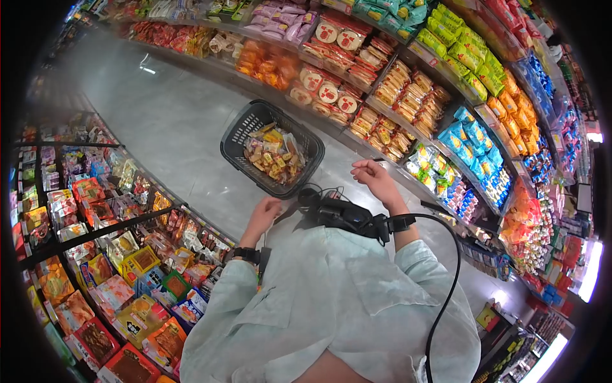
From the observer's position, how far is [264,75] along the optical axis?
718 millimetres

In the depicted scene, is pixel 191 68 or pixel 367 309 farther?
pixel 191 68

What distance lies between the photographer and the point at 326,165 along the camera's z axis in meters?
1.436

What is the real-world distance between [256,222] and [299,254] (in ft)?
0.606

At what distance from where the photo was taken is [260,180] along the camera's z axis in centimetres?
103.7

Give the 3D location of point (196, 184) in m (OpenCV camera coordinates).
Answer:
(-0.938, -0.070, 1.423)

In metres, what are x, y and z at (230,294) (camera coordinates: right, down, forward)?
(-0.163, 0.208, 0.341)

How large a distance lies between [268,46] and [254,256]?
80.9 centimetres

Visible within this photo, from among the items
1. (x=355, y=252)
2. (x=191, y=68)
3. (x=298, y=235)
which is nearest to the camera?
(x=355, y=252)

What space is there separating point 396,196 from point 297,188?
633mm

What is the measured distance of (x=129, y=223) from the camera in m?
0.891

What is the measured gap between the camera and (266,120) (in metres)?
1.212

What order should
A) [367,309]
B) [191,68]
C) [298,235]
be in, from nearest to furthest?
[367,309] → [298,235] → [191,68]

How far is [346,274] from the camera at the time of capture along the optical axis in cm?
31.5

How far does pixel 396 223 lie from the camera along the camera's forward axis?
1.412 feet

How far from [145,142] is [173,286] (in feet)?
4.699

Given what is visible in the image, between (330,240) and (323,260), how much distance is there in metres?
0.067

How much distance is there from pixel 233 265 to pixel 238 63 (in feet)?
2.785

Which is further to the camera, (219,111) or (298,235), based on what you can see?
(219,111)

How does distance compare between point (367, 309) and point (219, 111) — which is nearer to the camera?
point (367, 309)

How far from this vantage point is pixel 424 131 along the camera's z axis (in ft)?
2.009

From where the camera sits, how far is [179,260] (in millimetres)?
938

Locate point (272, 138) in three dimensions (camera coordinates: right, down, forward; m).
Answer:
(-0.232, -0.340, 1.174)
